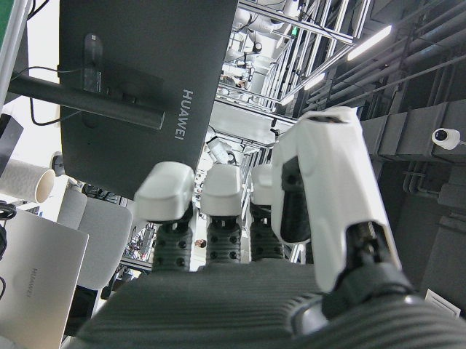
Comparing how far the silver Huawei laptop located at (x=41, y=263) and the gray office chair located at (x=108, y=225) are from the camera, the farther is the gray office chair.
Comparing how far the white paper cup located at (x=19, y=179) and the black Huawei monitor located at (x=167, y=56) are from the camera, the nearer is the black Huawei monitor.
